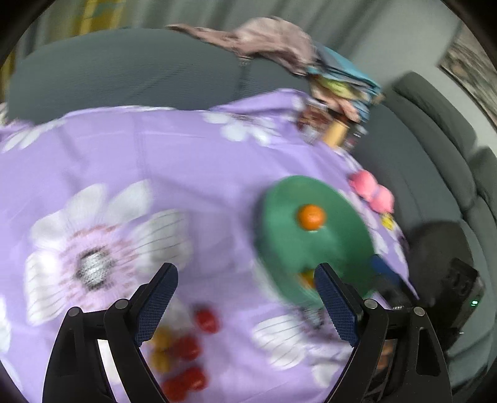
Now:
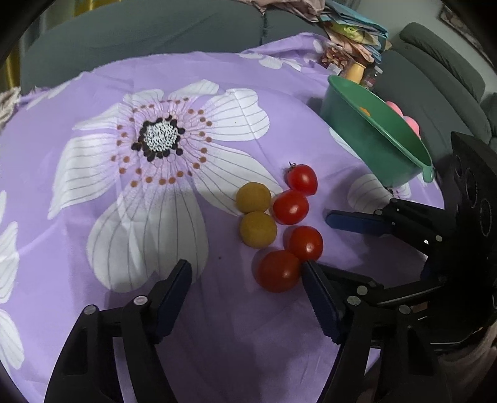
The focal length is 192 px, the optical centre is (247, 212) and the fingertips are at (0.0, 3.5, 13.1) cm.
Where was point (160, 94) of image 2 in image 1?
[99, 206]
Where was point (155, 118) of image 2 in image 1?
[91, 248]
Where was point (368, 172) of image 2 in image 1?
[279, 315]
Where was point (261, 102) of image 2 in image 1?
[193, 220]
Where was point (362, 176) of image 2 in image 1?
[271, 318]
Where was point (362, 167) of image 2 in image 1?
[274, 309]
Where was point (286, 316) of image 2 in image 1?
out of view
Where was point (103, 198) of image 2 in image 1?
[60, 317]
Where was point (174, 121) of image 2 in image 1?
[106, 252]
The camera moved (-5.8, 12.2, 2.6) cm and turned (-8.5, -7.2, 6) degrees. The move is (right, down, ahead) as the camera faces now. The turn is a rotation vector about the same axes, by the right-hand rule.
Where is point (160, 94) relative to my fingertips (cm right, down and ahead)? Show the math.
In image 1: (99, 206)
Lens distortion: too large to triangulate
Estimated depth ≈ 18.2 cm
Right of the camera ≈ -10.5 cm
Down from the camera ≈ -14.2 cm
Offset = (right, down, depth) - fingertips = (-10.5, -14.2, 18.2) - (0.0, 3.5, 13.1) = (-10.5, -17.7, 5.1) cm
Would the fingertips close on that exact spot? no
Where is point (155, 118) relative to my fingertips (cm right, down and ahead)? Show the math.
In image 1: (91, 248)
Lens distortion: too large to triangulate
Estimated depth ≈ 15.4 cm
Right of the camera ≈ -8.9 cm
Down from the camera ≈ -9.1 cm
Offset = (right, down, depth) - fingertips = (-8.9, -9.1, 15.4) - (0.0, 3.5, 13.1) = (-8.9, -12.6, 2.3) cm
Would the fingertips close on that exact spot? no
